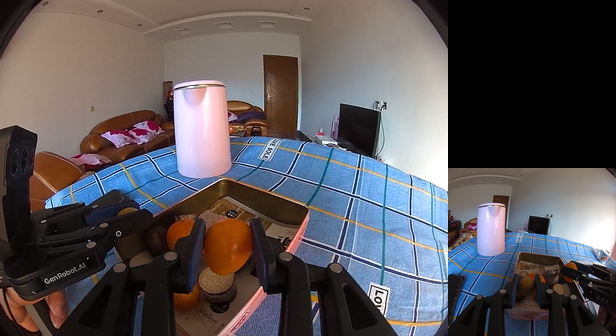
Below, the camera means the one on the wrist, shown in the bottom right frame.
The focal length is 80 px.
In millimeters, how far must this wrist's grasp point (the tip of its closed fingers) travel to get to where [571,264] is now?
94

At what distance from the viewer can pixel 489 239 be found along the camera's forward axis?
27.4 cm

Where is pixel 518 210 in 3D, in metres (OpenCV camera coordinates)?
(-0.555, -1.764, 3.011)

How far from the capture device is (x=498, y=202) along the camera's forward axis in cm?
331.6

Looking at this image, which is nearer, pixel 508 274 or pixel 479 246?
pixel 508 274

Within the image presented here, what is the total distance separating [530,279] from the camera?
10.7 centimetres

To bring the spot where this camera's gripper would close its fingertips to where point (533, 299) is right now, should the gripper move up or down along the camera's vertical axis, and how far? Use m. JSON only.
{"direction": "down", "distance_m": 0.065}

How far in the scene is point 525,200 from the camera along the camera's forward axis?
243.9 centimetres

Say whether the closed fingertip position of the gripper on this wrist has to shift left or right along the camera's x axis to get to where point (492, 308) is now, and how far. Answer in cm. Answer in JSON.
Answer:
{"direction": "left", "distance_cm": 2.3}

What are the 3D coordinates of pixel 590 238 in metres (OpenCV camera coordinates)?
(1.006, -0.253, 1.068)

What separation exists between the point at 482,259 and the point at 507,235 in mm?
243

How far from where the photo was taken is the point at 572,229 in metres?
1.332

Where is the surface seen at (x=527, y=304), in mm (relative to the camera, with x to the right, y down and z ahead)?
(-8, 112, 142)

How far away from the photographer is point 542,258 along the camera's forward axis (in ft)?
0.921

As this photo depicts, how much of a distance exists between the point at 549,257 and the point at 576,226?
4.410ft

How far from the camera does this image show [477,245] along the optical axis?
28.3 centimetres

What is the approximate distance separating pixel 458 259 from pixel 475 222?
3.566 m

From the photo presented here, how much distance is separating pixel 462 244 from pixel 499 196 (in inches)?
171.31

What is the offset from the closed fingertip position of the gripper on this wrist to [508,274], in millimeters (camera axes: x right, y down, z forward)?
(-59, 24, 89)

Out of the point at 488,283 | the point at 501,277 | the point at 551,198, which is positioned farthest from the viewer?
the point at 551,198

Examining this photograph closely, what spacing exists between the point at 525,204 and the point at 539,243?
2662 millimetres

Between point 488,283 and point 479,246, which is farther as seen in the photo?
point 479,246

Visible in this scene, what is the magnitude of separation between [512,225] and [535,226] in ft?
6.870

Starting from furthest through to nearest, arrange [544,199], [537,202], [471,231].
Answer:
[471,231], [537,202], [544,199]

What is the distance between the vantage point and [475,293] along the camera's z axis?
0.130 metres

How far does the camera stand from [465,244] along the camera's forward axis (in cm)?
27.5

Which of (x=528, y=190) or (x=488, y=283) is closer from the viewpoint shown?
(x=488, y=283)
